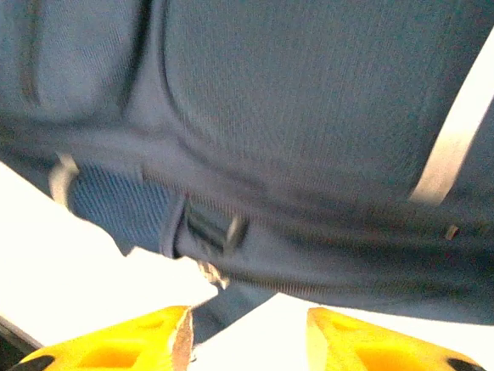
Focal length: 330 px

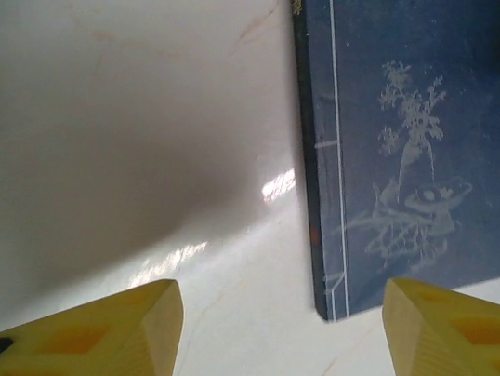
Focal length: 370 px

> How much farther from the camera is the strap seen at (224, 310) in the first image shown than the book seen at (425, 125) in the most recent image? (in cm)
9.1 centimeters
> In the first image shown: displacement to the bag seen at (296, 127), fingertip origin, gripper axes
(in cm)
1.7 centimeters to the right, then 4.3 centimeters up, then 5.0 centimeters forward
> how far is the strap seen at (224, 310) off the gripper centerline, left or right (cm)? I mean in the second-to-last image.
1.5 centimeters to the left
